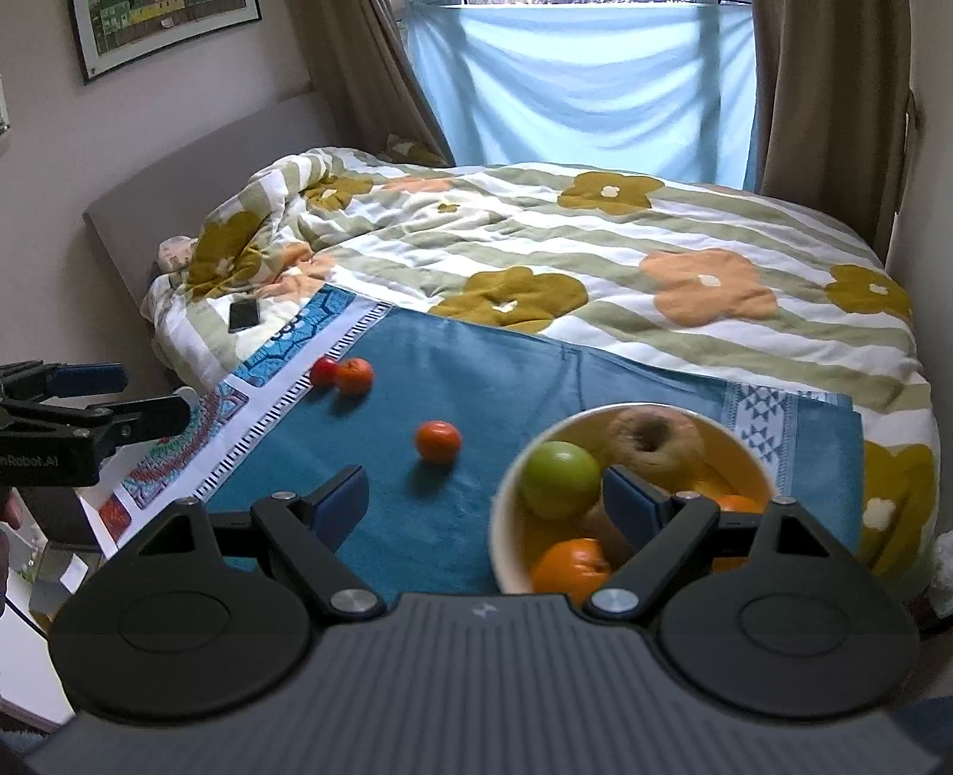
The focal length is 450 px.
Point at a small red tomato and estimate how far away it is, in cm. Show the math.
Location: (438, 442)
Edges: (415, 436), (460, 447)
Apparent size = sqrt((460 - 415)^2 + (447 - 436)^2) = 46 px
Real size: about 3.8 cm
Distance from the camera = focal length * real size / apparent size = 450 * 3.8 / 46 = 37.2 cm
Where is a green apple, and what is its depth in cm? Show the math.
Location: (560, 480)
Edges: (550, 519), (572, 444)
Apparent size = sqrt((572 - 550)^2 + (519 - 444)^2) = 78 px
Real size: about 5.2 cm
Distance from the camera = focal length * real size / apparent size = 450 * 5.2 / 78 = 30.0 cm
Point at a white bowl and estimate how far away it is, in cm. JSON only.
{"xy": [521, 536], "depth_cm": 28.5}
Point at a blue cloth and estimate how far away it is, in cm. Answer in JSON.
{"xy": [650, 87], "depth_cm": 122.2}
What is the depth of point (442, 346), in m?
0.477
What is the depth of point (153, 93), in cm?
96.1
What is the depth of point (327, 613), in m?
0.055
